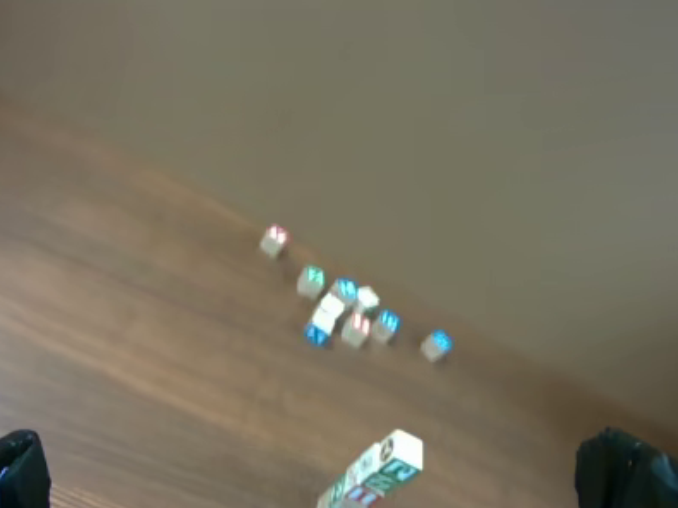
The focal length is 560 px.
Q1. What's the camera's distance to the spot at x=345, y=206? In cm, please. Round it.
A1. About 87 cm.

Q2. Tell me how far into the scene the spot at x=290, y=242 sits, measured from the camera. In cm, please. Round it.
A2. Estimated at 90 cm.

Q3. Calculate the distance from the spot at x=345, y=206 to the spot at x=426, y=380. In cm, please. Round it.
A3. I'd say 29 cm.

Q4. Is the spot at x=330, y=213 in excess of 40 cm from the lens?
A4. yes

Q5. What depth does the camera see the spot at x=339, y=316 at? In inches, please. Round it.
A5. Its depth is about 32 in.

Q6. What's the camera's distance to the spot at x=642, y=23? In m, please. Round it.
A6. Its depth is about 0.67 m.

